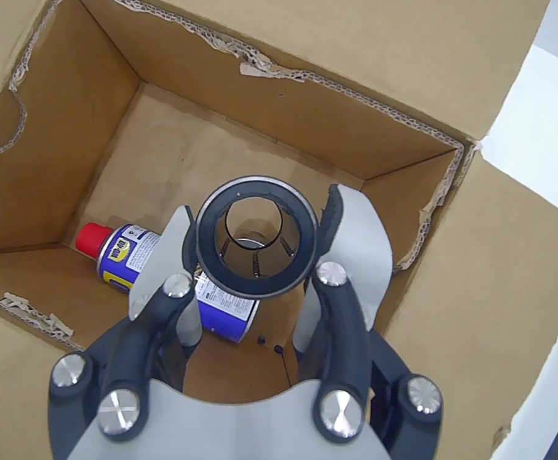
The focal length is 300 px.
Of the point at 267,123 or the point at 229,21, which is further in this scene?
the point at 267,123

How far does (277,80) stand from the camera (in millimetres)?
201

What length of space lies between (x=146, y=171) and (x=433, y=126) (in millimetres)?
287

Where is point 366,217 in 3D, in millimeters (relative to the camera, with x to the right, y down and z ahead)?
(28, -4, 100)

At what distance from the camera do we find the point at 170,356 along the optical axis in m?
0.083

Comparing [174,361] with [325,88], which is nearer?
[174,361]

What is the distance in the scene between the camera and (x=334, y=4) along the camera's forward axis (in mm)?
170

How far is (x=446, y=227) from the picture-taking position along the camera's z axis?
0.197m

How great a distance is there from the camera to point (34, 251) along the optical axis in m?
0.261

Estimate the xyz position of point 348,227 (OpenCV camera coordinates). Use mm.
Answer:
(21, -1, 95)

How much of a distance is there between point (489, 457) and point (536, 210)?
178 millimetres

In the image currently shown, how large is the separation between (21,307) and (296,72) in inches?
9.67

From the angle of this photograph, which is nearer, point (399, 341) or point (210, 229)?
point (210, 229)

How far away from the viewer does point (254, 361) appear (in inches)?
11.39

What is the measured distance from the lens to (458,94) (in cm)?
18.5

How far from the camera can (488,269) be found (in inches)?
7.98

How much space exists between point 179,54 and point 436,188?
0.216 m

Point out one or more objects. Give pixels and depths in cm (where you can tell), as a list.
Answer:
- spray can [130, 259]: 26.4 cm
- hollow metal tube [256, 273]
